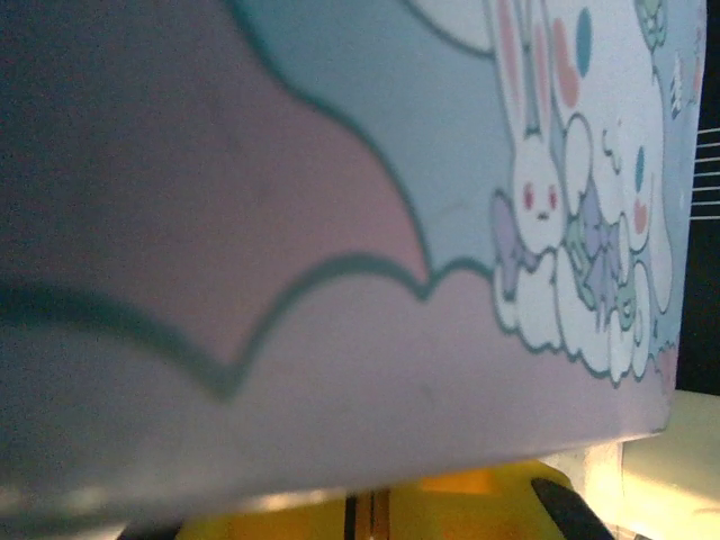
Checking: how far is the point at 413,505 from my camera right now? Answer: 5.6 cm
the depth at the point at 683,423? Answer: 41.6 cm
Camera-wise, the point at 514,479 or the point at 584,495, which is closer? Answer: the point at 514,479
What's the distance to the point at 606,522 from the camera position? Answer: 37.8 cm
